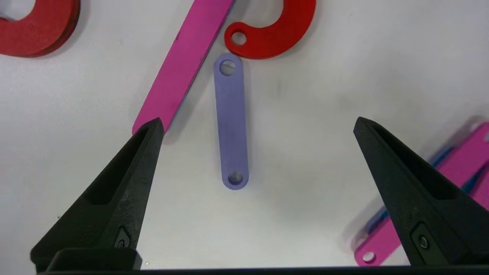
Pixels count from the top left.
How wide is the short purple strip near (230,122), so I know how far to open the claw in cm? Probably around 1.9 cm.
The length of the short purple strip near (230,122) is what in cm? 8.9 cm end to end.
I'd like the distance from the camera to the pink strip near (183,65). Measure in cm. About 15.0 cm from the camera.
Roughly how far is the short purple strip near (230,122) from the red C-shaped curve near (274,34) in the actual scene in cm? That's roughly 6.1 cm.
